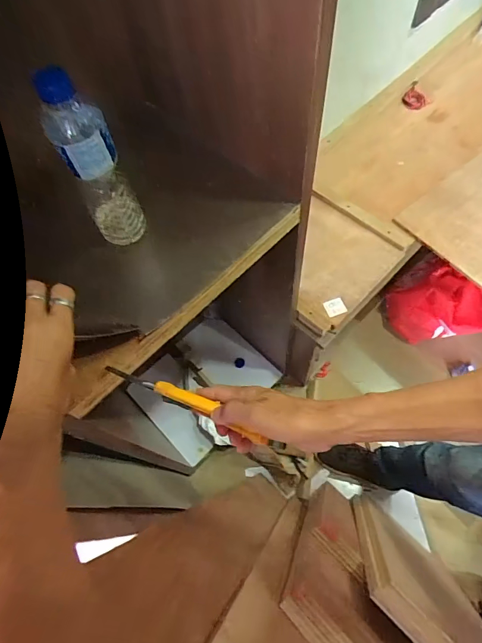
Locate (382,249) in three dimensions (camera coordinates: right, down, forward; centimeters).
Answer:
(37.9, -19.1, 101.1)

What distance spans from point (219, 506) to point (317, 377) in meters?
0.718

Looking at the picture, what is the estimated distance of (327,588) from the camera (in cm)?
51.4

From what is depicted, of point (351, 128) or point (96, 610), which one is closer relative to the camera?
point (96, 610)

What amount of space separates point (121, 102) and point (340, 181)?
2.281ft

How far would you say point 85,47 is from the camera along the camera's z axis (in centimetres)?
52.5

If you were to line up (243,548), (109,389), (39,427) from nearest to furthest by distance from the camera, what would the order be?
(39,427), (109,389), (243,548)

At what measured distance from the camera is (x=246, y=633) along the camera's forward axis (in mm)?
354

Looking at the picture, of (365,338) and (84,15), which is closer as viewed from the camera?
(84,15)

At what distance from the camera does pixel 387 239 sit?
1018 millimetres

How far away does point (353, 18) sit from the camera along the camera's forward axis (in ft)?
3.419

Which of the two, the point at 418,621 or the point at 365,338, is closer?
the point at 418,621

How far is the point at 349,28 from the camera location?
107.6 cm

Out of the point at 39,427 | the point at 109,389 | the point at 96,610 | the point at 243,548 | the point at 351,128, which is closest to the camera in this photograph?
the point at 96,610

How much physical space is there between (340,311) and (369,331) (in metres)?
0.488

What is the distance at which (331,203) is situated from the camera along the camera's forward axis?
1066 millimetres

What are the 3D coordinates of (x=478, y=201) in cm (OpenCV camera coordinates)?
(66.4, -33.6, 106.0)

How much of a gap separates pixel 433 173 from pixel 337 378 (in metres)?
0.701

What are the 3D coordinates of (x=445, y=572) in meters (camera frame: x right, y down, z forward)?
(0.522, 0.640, 0.967)

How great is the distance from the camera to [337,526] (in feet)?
2.433

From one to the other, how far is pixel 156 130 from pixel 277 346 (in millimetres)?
699

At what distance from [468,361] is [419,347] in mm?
169

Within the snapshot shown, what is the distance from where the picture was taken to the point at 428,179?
1.101 metres
